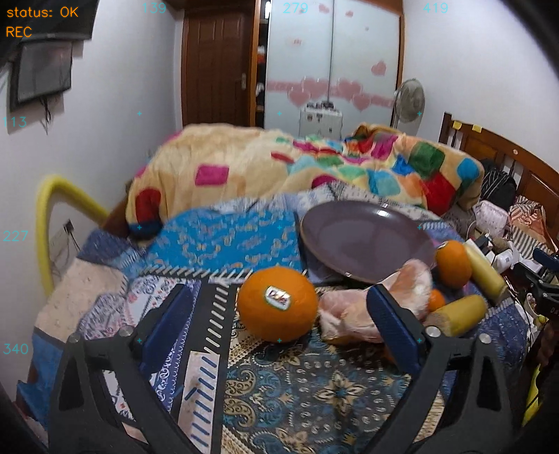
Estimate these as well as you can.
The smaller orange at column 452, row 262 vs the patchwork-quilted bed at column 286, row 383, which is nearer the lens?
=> patchwork-quilted bed
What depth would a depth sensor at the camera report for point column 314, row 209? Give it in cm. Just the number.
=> 32.4
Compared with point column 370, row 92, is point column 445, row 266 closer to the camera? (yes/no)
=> yes
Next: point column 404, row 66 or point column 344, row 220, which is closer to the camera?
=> point column 344, row 220
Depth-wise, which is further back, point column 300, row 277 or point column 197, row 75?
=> point column 197, row 75
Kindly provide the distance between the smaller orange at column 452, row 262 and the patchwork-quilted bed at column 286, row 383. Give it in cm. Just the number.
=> 22.0
